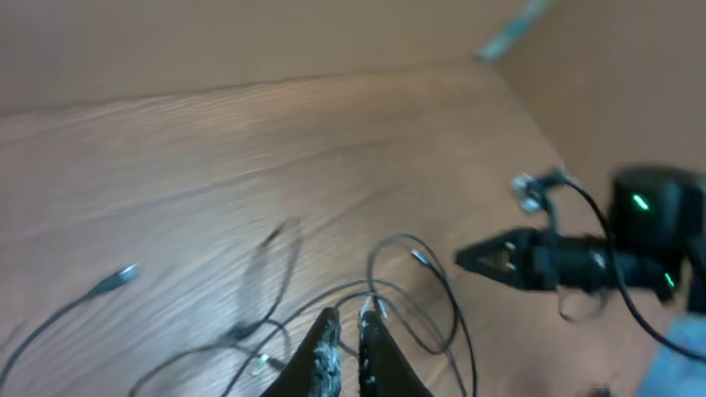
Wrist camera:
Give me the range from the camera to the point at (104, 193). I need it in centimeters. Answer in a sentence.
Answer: The image puts the point at (104, 193) at a depth of 43.7 centimeters.
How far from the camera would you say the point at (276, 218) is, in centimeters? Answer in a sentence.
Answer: The point at (276, 218) lies at roughly 52.1 centimeters from the camera.
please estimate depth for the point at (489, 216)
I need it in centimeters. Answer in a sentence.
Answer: Measured from the camera, the point at (489, 216) is 72.3 centimeters away.
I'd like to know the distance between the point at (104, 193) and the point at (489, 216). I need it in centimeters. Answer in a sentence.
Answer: The estimated distance from the point at (489, 216) to the point at (104, 193) is 64.8 centimeters.
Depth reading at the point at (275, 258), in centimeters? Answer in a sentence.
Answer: The estimated depth of the point at (275, 258) from the camera is 49.3 centimeters.
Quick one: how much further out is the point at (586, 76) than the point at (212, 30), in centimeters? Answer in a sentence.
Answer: The range offset of the point at (586, 76) beyond the point at (212, 30) is 38.8 centimeters.
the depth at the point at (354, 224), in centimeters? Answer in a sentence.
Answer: The z-distance from the camera to the point at (354, 224) is 57.5 centimeters.
